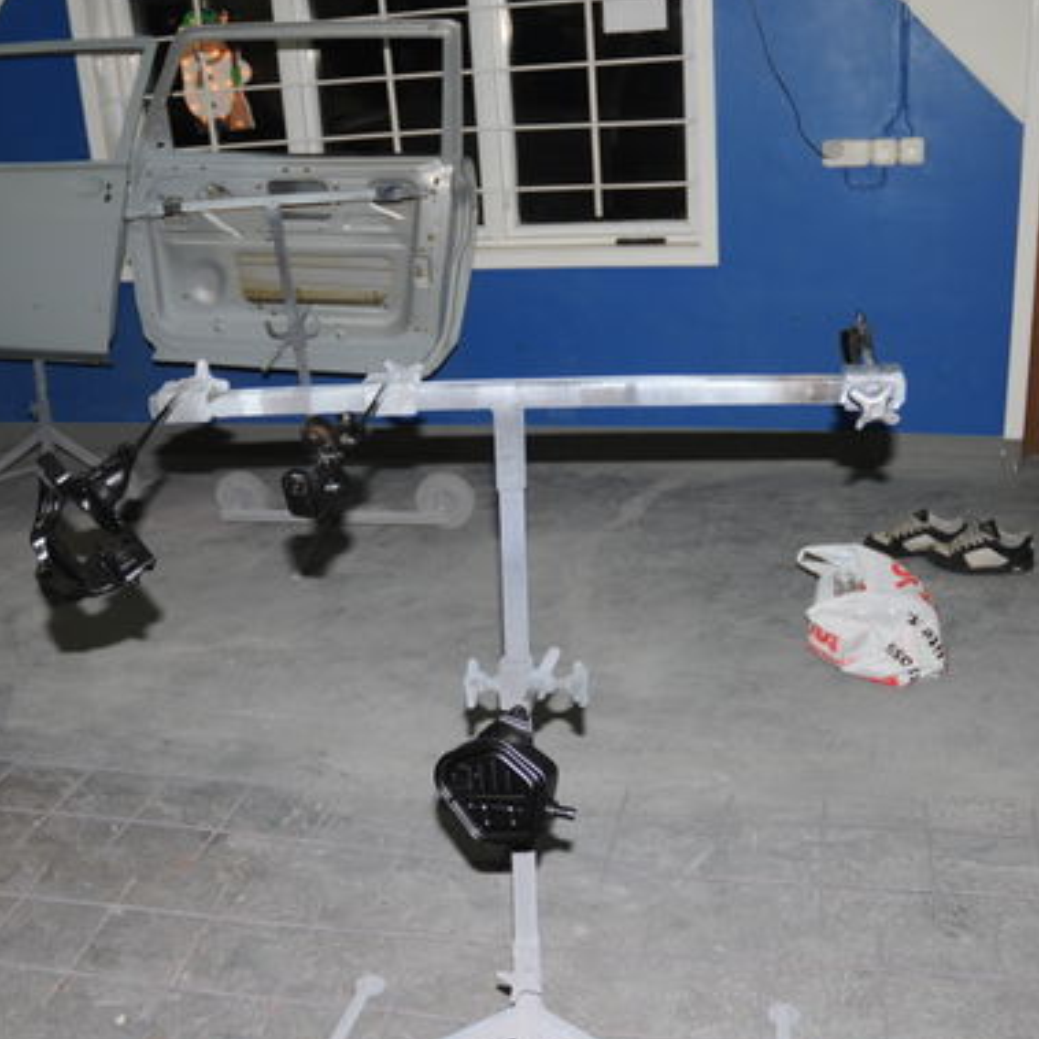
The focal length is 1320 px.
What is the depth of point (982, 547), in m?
3.63
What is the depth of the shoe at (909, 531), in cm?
380.6
